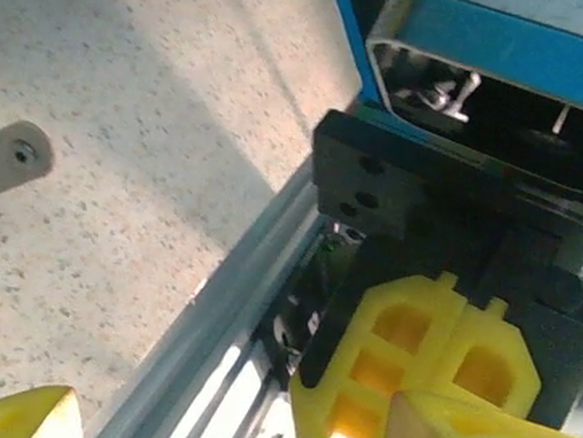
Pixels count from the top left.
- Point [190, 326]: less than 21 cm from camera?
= No.
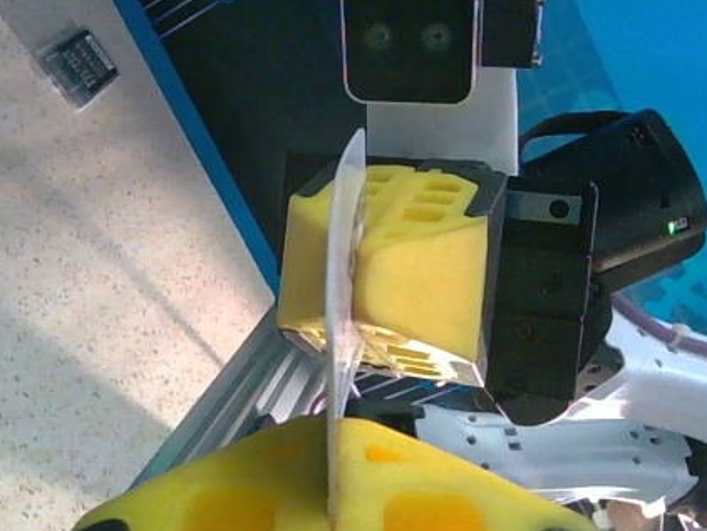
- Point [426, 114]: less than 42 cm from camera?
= Yes.
